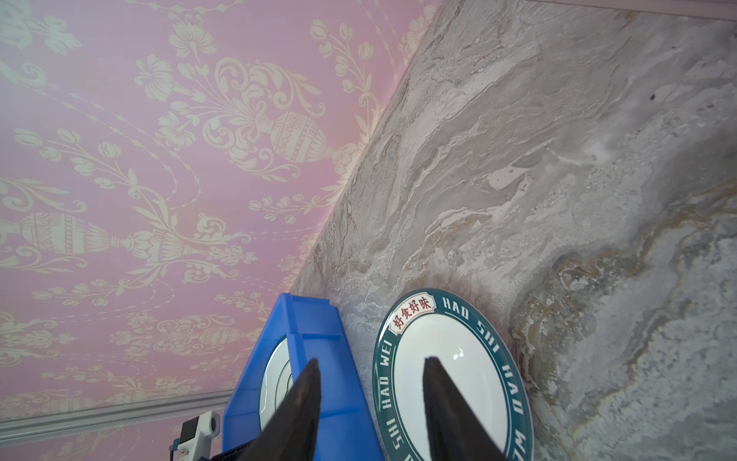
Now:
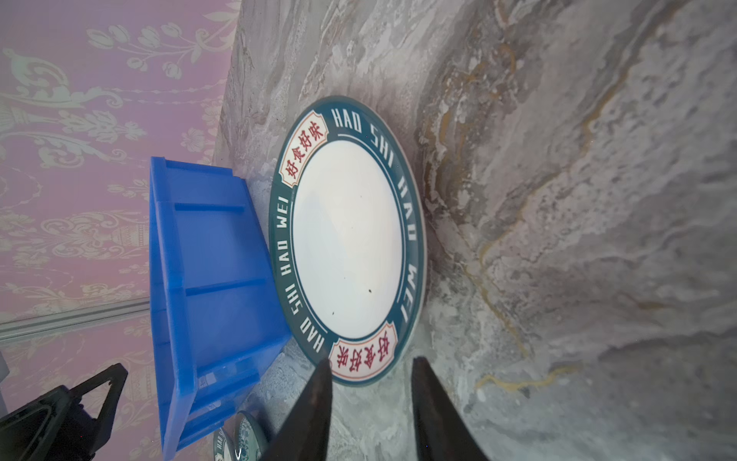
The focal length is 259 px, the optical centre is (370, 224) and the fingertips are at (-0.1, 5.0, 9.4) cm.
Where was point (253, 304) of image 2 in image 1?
[354, 433]
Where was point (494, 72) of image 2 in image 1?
[564, 312]
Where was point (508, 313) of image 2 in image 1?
out of view
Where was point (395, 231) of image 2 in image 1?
[499, 399]
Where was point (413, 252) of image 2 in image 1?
[519, 422]
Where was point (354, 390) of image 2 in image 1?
out of view
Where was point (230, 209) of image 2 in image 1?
[331, 337]
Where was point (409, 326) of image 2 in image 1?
out of view
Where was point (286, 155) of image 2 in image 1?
[396, 312]
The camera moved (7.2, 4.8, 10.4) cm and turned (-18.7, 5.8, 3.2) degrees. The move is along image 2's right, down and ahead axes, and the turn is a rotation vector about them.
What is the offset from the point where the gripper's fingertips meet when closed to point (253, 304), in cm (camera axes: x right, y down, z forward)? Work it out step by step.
Match in image 1: (354, 433)
Lens distortion: small
Corrected for the turn = (354, 433) rotated by (18.7, -5.8, -3.2) degrees = (340, 321)
Shift in x = 340 - 253 = 87 px
Pixels from centre = 340 - 370 = -30 px
Depth = (focal length * move right - pixels from centre * move ahead) / shift = (259 * 7.2 - (-30) * 10.4) / 87 = (1864.8 - (-312)) / 87 = 2176.8 / 87 = 25.0 cm
Right of the camera ≈ -11.2 cm
Down from the camera ≈ 7.2 cm
Offset = (right, down, depth) - fingertips = (-11.2, 7.2, 25.0) - (-0.1, 5.0, 9.4) = (-11.1, 2.2, 15.6) cm
Would closing now pinch that exact spot? no
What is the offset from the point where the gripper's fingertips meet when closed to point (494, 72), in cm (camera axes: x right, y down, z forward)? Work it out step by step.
Match in image 1: (564, 312)
Lens distortion: small, but non-square pixels can throw off triangulation
Depth by eye ≈ 11.1 cm
Right of the camera ≈ 5.3 cm
Down from the camera ≈ -6.1 cm
Offset = (right, down, depth) - fingertips = (5.3, -6.1, 11.1) - (-0.1, 5.0, 9.4) = (5.4, -11.1, 1.7) cm
Would closing now pinch that exact spot? no
